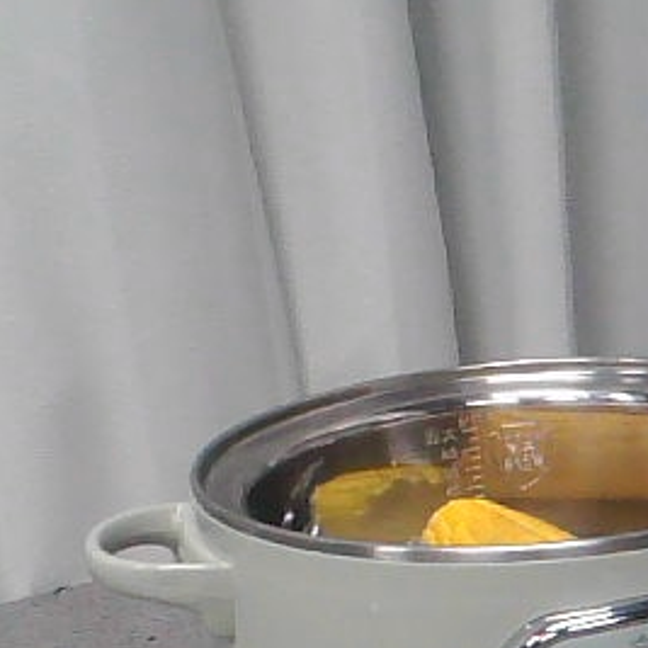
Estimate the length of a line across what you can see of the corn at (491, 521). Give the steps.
True size ~ 5.2 cm
Edge pixels: (428, 521), (547, 521)
Size in pixels = 547 - 428 = 119 px
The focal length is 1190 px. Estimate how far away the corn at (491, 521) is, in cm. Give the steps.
Distance from the camera = focal length * true size / size in pixels = 1190 * 5.2 / 119 = 52.0 cm
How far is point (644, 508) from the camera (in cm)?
52.2
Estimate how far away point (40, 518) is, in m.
0.697
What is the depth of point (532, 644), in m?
0.326
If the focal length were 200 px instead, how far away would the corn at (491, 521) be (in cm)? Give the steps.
Distance from the camera = focal length * true size / size in pixels = 200 * 5.2 / 119 = 8.7 cm
